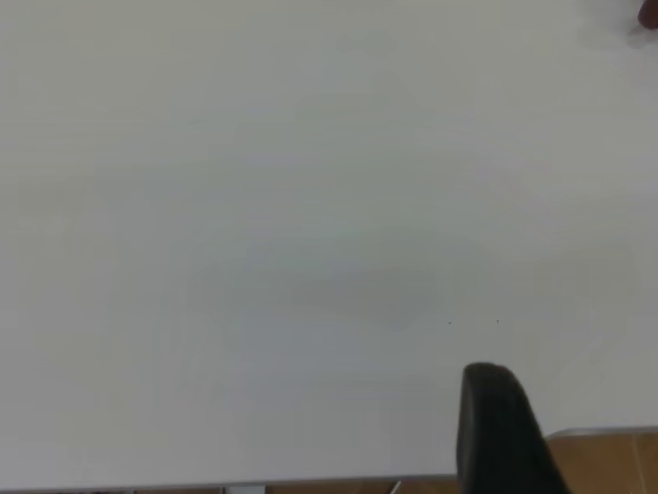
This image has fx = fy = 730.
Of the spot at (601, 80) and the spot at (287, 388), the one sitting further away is the spot at (601, 80).
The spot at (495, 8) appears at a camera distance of 619 millimeters.
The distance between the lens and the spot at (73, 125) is 604 millimeters.
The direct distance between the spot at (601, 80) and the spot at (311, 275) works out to 278 millimeters.
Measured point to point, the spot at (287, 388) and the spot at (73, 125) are 289 millimeters apart.
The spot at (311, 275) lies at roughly 527 millimeters from the camera.
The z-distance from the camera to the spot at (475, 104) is 579 millimeters.
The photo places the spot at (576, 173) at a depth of 545 millimeters.
